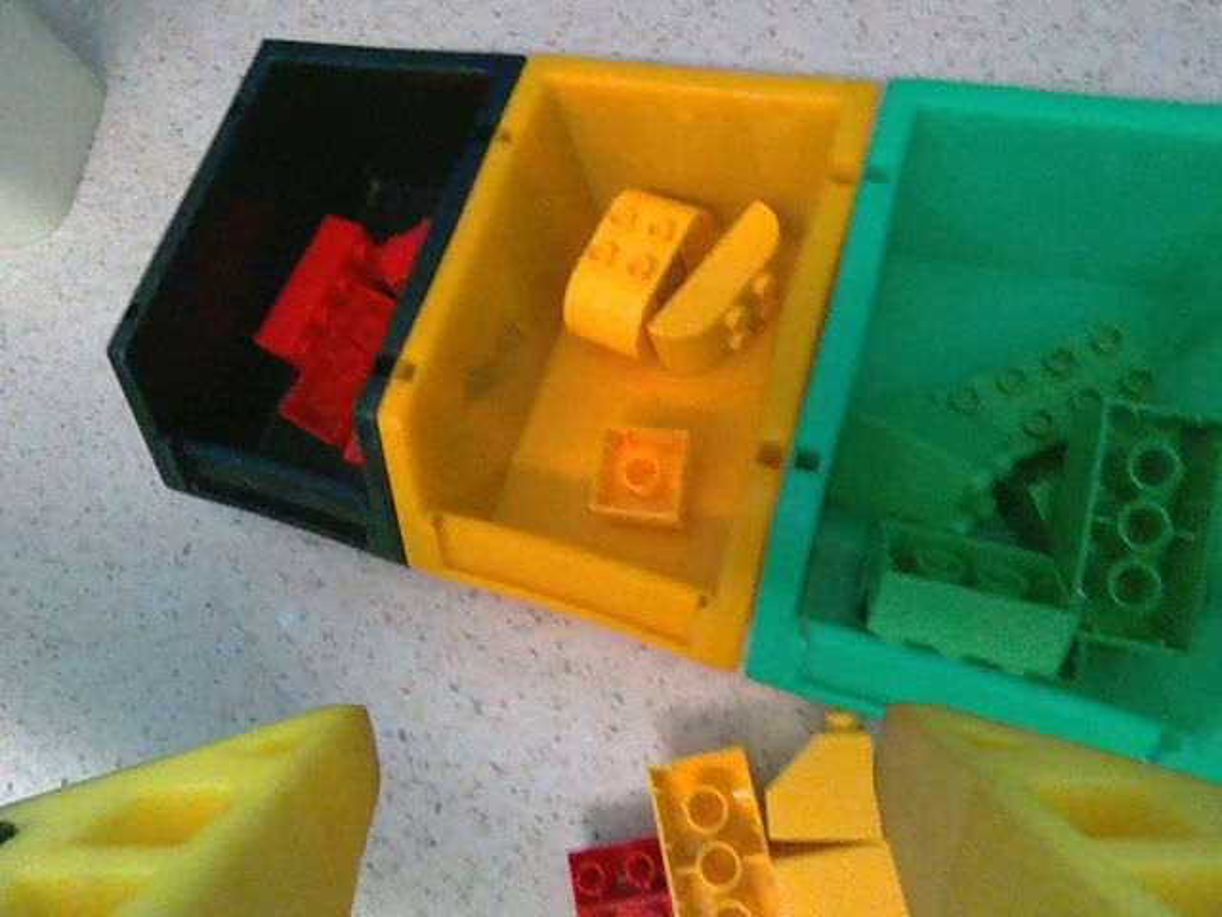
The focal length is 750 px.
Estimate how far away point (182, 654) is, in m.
0.31
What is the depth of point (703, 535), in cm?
27.1
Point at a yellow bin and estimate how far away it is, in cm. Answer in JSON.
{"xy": [503, 402], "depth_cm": 28.0}
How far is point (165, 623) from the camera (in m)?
0.32
